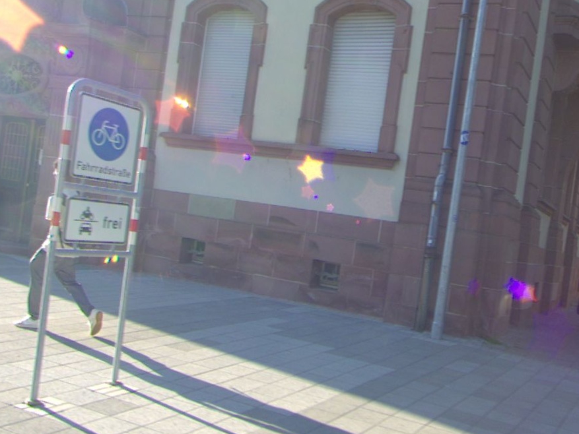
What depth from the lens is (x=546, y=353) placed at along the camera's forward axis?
348 inches

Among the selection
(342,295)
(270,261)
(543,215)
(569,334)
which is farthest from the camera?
(543,215)

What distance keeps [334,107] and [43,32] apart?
17.8 ft

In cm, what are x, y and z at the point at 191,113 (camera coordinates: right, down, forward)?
(-169, -177, 1210)

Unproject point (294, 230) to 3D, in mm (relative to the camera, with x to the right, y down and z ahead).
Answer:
(104, 214, 10654)

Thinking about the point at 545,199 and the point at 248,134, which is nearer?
the point at 248,134

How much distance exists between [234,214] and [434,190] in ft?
11.9

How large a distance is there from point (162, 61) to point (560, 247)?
31.8 feet

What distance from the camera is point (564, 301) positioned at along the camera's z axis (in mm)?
17891

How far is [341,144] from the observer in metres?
10.7

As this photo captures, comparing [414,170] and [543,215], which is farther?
[543,215]

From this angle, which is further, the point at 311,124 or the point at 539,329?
the point at 539,329

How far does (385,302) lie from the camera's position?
9.75 meters

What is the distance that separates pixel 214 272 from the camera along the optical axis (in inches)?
448

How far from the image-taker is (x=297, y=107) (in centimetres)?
1083

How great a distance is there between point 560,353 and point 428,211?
2.79 m

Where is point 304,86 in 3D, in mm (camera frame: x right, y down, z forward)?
(272, -2054, 10777)

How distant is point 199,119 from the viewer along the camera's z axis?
12.1 m

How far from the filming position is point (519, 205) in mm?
9769

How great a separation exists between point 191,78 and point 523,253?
665cm

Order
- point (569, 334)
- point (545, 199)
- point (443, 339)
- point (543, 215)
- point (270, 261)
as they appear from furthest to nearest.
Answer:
point (545, 199) → point (543, 215) → point (569, 334) → point (270, 261) → point (443, 339)

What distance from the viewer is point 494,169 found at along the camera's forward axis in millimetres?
9079

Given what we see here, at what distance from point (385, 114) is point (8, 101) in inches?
279
